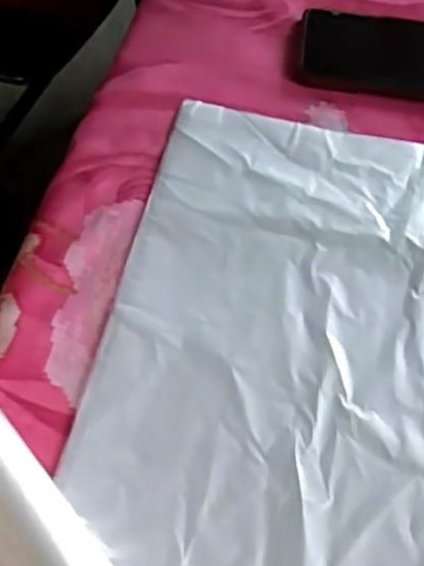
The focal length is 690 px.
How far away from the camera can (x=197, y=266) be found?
1.241 ft

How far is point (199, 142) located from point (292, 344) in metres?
0.145

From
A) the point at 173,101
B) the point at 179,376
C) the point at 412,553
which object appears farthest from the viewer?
the point at 173,101

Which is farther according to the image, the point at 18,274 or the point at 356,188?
the point at 356,188

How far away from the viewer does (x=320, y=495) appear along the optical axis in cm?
31.8

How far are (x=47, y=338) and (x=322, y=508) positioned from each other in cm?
15.3

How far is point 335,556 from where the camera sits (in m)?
0.304

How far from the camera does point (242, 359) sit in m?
0.351

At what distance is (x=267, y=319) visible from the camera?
14.24 inches

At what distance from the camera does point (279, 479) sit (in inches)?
12.60

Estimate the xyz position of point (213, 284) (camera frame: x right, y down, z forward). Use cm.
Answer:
(0.1, 0.0, 37.3)

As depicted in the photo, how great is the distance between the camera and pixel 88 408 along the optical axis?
32.8 cm

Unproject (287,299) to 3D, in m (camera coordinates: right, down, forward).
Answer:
(0.039, 0.008, 0.369)

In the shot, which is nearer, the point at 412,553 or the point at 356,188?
the point at 412,553

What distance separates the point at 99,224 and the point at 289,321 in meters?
0.119

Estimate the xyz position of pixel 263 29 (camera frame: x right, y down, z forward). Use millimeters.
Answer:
(38, -184, 490)

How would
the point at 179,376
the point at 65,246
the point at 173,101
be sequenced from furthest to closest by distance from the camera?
the point at 173,101, the point at 65,246, the point at 179,376

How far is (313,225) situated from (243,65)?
0.143m

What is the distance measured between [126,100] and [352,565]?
0.300 m

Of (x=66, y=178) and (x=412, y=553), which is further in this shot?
(x=66, y=178)

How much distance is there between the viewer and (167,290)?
1.204 ft

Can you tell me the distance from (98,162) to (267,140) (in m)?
0.105

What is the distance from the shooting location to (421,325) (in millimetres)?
366
